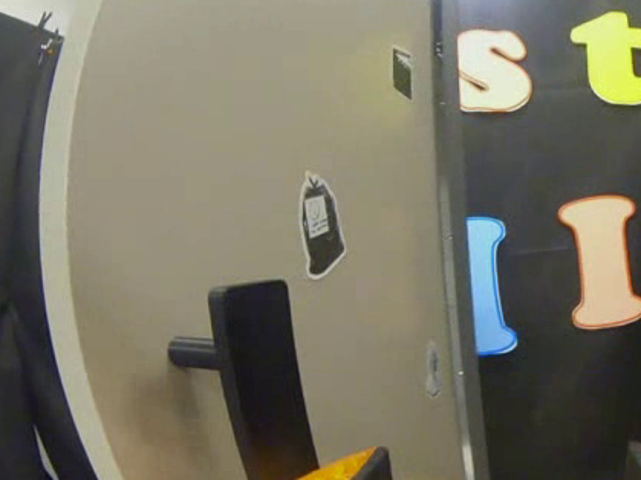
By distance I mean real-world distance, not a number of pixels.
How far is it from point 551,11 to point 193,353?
1171 millimetres

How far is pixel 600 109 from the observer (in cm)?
89.6

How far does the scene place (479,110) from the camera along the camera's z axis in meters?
0.95

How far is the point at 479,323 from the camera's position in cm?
87.9

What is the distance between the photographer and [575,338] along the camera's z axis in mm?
876

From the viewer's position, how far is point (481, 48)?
3.169 feet

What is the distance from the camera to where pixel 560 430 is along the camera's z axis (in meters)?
0.87

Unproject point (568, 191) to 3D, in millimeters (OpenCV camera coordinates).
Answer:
(503, -117, 901)

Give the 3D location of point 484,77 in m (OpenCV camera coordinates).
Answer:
(0.331, -0.406, 0.958)

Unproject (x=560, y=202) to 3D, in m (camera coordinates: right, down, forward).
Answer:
(0.486, -0.091, 0.903)

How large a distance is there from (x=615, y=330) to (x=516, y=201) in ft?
1.26

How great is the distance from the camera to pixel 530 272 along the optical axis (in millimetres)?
907

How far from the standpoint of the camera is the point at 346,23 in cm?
29.2

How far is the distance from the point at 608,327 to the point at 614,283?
110 millimetres

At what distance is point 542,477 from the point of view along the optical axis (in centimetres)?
87.3
